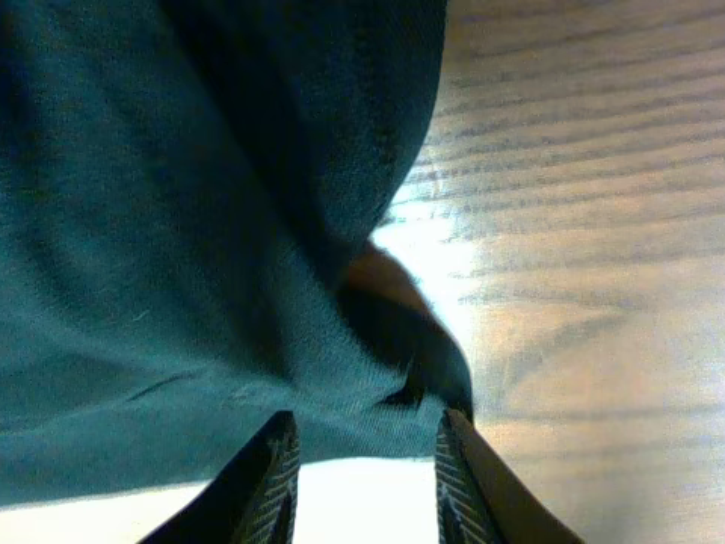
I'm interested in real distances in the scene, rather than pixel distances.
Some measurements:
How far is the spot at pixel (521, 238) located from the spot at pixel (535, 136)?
Approximately 2.6cm.
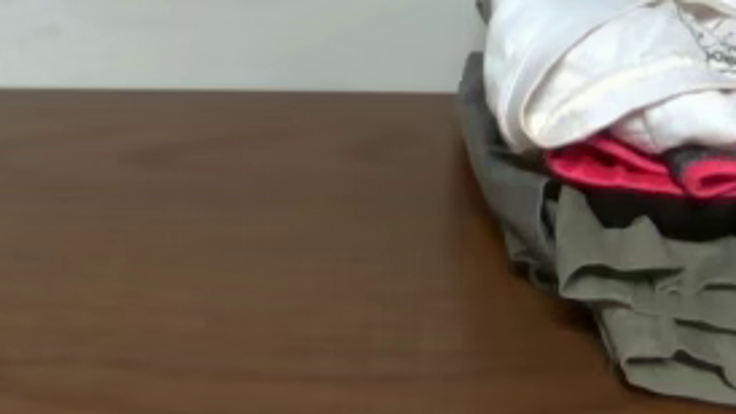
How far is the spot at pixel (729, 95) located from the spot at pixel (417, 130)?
Approximately 23.9cm.
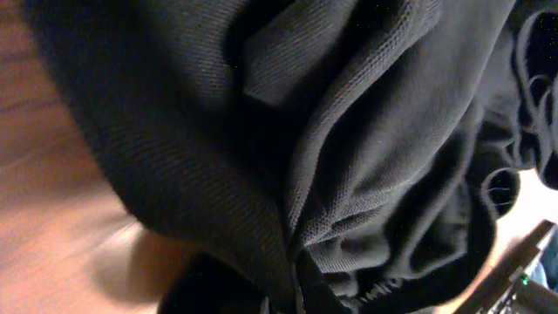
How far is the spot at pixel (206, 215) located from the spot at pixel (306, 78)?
Approximately 5.3cm.
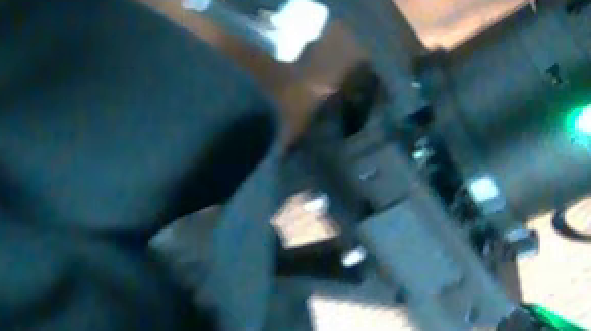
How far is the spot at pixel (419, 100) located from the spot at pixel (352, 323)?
Approximately 13.9cm.
